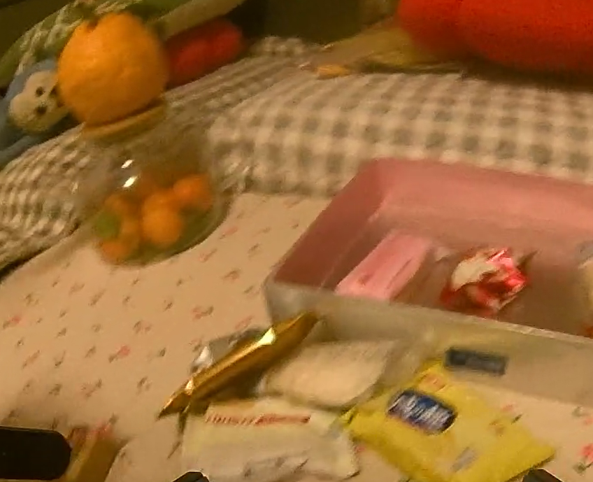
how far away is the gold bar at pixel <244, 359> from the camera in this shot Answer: 25.5 cm
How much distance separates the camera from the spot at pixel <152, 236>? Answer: 44.8 cm
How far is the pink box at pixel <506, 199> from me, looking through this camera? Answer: 40.3 cm
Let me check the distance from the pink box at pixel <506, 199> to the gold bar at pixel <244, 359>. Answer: 26.5 cm
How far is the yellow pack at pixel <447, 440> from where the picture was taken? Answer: 21.0 cm
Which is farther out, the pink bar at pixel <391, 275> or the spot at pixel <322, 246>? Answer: The spot at pixel <322, 246>
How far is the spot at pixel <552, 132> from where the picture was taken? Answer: 40.6 cm
